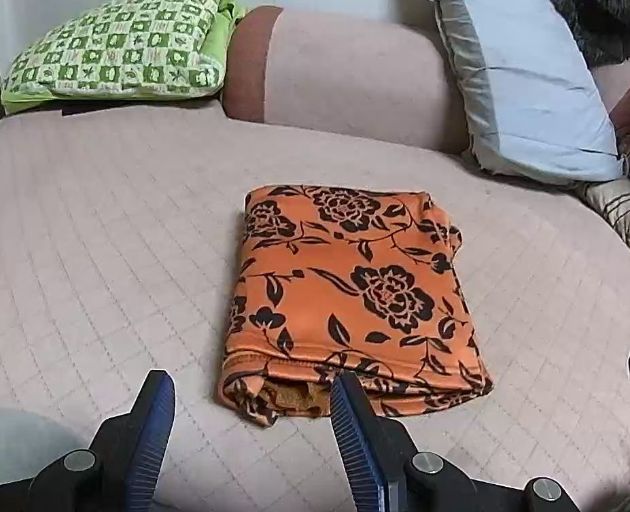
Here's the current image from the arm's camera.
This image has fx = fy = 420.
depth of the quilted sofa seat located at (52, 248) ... 45 centimeters
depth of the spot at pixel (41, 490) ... 6 centimeters
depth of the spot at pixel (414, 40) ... 84 centimeters
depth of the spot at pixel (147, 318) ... 39 centimeters
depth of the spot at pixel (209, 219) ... 54 centimeters
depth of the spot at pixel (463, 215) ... 65 centimeters
